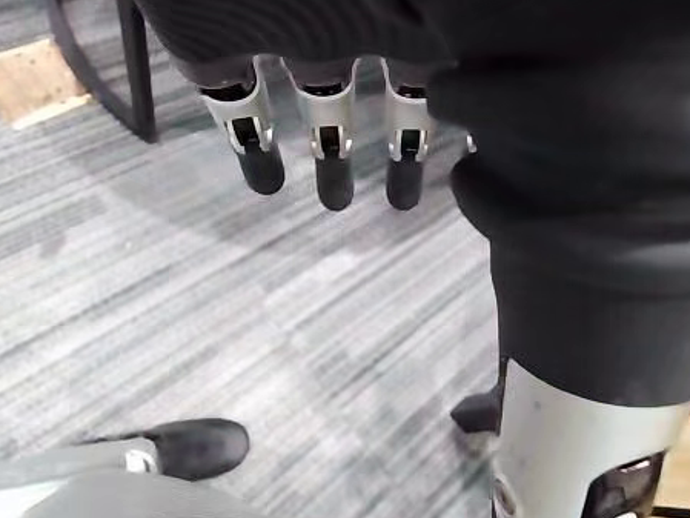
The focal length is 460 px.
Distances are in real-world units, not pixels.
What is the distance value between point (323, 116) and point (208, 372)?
38.2 cm

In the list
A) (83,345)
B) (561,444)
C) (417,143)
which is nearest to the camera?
(561,444)

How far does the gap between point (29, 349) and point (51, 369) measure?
2.8cm

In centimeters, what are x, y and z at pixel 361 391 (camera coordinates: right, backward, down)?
(1.9, -50.3, 14.8)

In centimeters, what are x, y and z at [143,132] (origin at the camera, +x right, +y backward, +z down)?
(-22.7, -57.2, -14.0)

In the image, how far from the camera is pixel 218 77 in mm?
131

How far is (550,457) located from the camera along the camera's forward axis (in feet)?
0.233

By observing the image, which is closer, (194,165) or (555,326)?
(555,326)

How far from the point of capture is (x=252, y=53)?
9.7 centimetres

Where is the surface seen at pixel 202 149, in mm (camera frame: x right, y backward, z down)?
(-168, -590, -127)

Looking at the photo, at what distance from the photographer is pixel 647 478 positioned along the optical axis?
0.230 ft

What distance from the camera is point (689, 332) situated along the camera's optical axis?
5.5 centimetres

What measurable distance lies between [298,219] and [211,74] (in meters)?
0.454

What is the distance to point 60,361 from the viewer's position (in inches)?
18.17

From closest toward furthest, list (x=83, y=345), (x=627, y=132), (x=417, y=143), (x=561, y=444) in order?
(x=627, y=132) < (x=561, y=444) < (x=417, y=143) < (x=83, y=345)

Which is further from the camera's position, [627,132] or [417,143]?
[417,143]

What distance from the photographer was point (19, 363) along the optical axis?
0.455 m

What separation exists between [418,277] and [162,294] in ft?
0.968

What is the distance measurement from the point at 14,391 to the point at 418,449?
15.71 inches

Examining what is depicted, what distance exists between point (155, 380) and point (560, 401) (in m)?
0.470

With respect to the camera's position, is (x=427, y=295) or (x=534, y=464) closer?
(x=534, y=464)

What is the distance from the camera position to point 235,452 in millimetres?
441

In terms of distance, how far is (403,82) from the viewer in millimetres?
142
